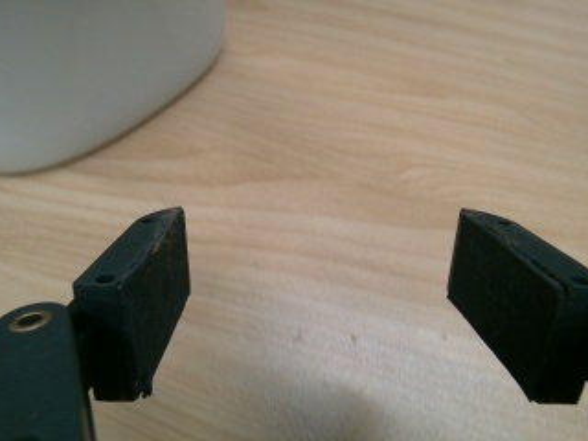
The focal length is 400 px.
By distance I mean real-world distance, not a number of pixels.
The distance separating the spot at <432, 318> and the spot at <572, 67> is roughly twenty-four centimetres.
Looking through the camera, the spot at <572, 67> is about twenty-eight centimetres away.
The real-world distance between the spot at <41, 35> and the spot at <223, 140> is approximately eight centimetres.
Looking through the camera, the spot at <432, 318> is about fifteen centimetres away.
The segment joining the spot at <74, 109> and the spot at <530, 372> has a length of eighteen centimetres.
